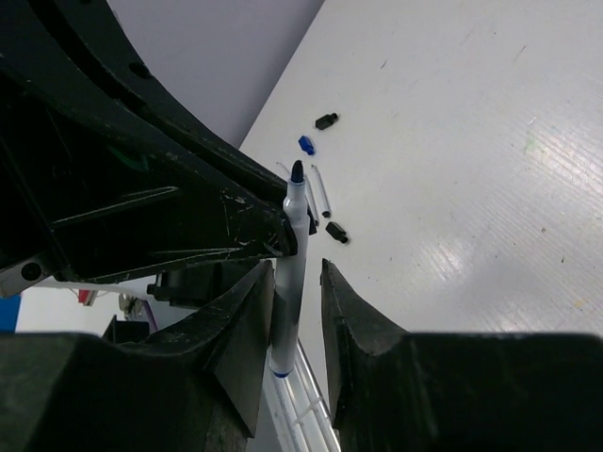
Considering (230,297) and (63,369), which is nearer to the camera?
(63,369)

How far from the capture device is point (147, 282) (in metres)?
0.454

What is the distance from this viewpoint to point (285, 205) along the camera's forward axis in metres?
0.103

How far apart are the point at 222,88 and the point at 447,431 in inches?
27.13

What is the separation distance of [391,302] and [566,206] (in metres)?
0.173

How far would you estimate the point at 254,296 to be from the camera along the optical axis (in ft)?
0.365

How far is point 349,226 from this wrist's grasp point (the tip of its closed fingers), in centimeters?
29.4

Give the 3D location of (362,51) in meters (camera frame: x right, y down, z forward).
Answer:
(0.071, -0.229, 0.488)

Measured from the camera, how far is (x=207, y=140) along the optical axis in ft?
0.373

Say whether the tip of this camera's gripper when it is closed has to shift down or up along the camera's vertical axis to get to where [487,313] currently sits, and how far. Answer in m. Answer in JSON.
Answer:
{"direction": "down", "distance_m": 0.053}

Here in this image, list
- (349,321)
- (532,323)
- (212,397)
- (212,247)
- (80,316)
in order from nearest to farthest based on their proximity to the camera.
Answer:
(212,397), (349,321), (212,247), (532,323), (80,316)

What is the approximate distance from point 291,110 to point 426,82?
0.250m

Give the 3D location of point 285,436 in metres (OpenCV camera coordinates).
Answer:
(-0.027, 0.255, 0.441)

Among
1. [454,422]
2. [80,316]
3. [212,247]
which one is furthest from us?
[80,316]

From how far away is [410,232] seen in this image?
371mm

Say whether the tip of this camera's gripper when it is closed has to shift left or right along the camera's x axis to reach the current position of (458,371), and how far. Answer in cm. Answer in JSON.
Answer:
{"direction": "right", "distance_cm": 1.8}

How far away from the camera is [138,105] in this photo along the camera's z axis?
117 millimetres

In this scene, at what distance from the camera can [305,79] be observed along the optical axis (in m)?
0.578

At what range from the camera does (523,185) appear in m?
0.297

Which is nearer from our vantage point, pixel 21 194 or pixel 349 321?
pixel 349 321

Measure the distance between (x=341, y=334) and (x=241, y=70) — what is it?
0.641m

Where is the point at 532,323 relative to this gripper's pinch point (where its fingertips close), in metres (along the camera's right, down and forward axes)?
(0.171, 0.055, 0.122)

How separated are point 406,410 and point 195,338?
0.162 feet

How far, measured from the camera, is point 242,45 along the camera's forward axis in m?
0.613

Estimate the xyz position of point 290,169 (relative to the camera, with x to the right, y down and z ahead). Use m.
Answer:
(-0.027, -0.083, 0.557)

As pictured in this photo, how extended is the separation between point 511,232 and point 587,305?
0.073 m
